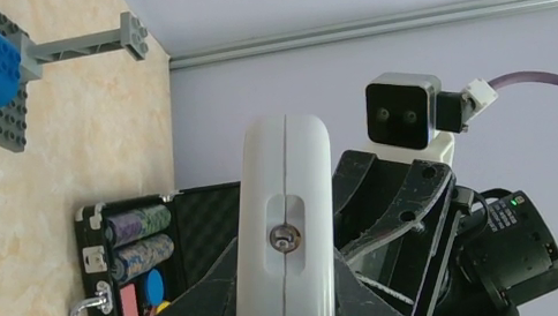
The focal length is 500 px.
Question: If I'm looking through this camera, how far away is the surface at x=39, y=42 (cm)? Number only.
Answer: 55.8

Question: Okay, the surface at x=284, y=162 versus the surface at x=31, y=135: which one's closer to the camera?
Answer: surface at x=284, y=162

Question: Depth to the surface at x=464, y=21, please. Use cm. Number only.
Answer: 98.1

Question: What's the depth to the surface at x=301, y=108 (cm)? Number only.
Answer: 98.7

Question: How far from the camera would you say the surface at x=226, y=40 is (cm)? Number only.
Answer: 101.4

